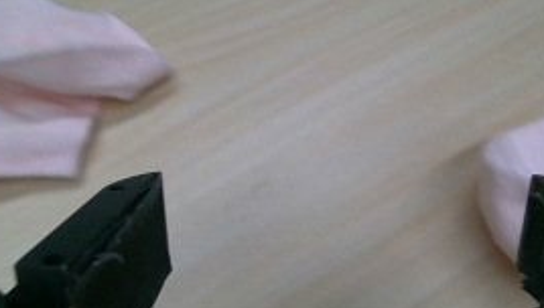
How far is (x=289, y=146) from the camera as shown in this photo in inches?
7.66

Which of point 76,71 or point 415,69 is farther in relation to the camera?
point 415,69

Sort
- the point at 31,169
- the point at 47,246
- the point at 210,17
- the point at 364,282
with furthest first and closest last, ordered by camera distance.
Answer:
the point at 210,17
the point at 31,169
the point at 364,282
the point at 47,246

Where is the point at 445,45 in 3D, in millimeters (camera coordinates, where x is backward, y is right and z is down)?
(-226, 91, -56)

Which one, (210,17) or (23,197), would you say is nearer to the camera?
(23,197)

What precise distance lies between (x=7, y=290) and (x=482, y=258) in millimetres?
181

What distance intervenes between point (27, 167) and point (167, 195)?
0.059 metres

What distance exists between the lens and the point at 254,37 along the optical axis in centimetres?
22.7

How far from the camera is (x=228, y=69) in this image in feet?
0.709

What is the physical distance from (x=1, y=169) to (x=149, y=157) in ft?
0.189

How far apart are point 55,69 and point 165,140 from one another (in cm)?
5.2

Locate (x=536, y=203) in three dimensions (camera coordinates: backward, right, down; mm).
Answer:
(-87, 55, 10)

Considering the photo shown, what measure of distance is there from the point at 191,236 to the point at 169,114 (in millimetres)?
59

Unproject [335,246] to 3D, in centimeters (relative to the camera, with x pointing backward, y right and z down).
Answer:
(-17.2, 2.6, 3.7)

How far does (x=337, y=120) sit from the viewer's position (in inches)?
7.96

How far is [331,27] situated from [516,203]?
0.410 ft

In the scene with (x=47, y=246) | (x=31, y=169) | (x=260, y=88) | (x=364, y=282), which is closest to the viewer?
(x=47, y=246)

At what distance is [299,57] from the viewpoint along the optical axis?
22.0cm

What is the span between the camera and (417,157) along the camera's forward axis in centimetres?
19.2

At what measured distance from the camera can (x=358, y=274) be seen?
0.166 m

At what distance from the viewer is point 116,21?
0.204m

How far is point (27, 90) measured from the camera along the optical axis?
0.658 ft
